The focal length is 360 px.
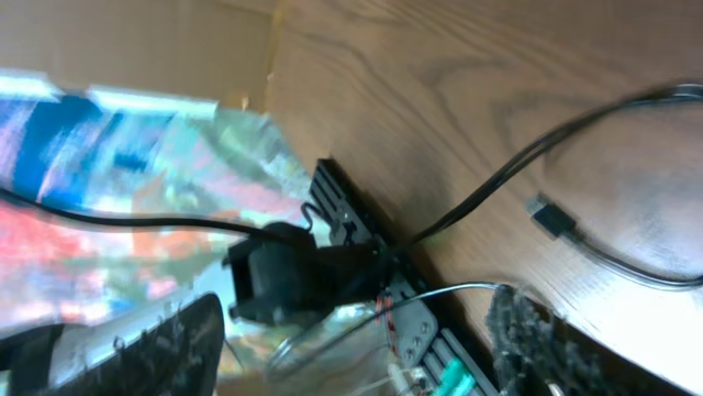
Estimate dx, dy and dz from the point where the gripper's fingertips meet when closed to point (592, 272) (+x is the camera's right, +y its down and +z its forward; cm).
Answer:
(15.5, 1.3, 12.9)

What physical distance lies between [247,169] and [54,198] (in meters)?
0.41

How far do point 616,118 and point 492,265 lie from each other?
0.445 feet

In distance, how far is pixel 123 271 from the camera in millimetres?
915

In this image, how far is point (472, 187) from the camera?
1.002 feet

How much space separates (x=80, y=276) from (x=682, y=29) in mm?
1117

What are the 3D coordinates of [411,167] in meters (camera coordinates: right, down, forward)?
(0.066, -0.030, 0.374)

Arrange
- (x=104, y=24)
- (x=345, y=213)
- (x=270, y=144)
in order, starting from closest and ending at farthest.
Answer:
(x=345, y=213)
(x=104, y=24)
(x=270, y=144)

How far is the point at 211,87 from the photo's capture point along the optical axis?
753 mm

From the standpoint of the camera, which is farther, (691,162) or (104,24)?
(104,24)

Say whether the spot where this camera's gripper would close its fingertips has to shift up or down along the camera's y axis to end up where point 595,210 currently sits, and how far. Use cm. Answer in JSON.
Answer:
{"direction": "up", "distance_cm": 2.6}

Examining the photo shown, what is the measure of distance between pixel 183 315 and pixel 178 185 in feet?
2.81

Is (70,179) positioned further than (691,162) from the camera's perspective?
Yes

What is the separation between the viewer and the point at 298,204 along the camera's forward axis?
3.425 ft

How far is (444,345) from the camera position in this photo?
0.30 metres

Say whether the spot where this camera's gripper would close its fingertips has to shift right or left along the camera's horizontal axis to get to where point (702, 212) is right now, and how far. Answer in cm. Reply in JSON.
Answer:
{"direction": "right", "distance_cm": 18.0}

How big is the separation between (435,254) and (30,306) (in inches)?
40.02

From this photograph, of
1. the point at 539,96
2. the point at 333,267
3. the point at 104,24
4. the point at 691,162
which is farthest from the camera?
the point at 104,24

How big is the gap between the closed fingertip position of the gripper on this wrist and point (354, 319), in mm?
280

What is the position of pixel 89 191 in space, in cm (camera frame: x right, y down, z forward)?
(-56.1, -0.9, 76.6)

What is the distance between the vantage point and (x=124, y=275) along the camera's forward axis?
3.029 ft

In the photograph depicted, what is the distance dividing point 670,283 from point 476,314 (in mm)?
140

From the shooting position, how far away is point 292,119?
664 millimetres

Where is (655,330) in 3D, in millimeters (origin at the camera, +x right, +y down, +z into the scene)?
(170, 74, 196)

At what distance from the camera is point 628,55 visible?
20.6 centimetres

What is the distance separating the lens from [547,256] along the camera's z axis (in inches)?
9.78

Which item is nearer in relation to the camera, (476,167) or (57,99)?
(476,167)
